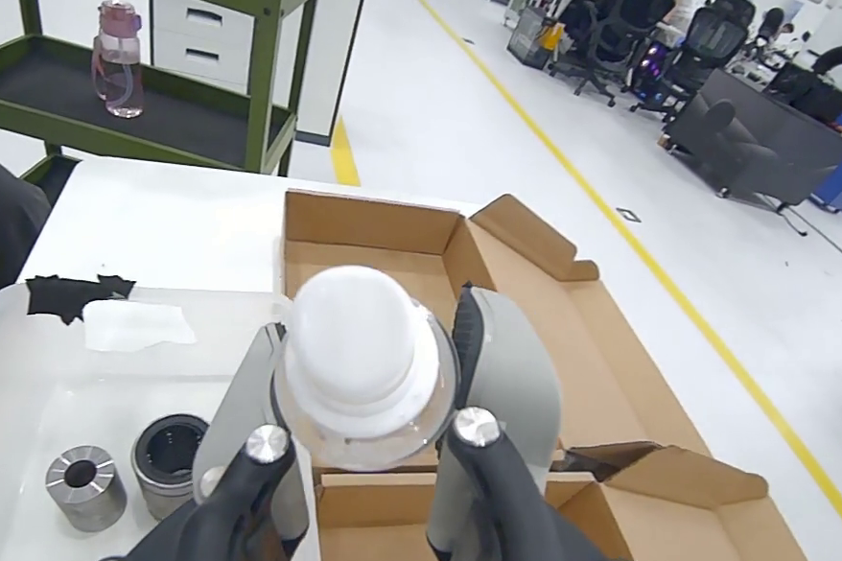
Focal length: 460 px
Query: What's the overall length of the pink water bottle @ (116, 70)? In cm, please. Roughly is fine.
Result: 22 centimetres
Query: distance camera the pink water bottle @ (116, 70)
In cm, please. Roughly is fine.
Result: 94 centimetres
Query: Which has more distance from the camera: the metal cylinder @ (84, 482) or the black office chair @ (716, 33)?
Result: the black office chair
